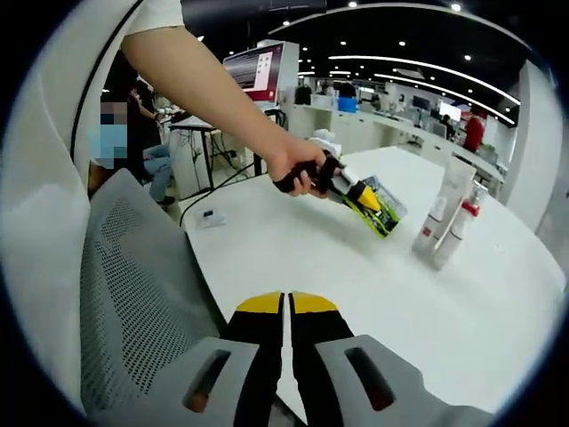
> Need depth of pixel (378, 77) from the camera. A rough figure will do.
430 centimetres
> Judging by depth only, is pixel (315, 106) nearer to the viewer than the white tabletop seen at (356, 294)? (yes/no)
No
> Could you estimate how far pixel (162, 226) is from the camera? A rough figure will do.
26 centimetres
> How much distance separates the camera from pixel (259, 104)? A rough figure will do.
55 centimetres
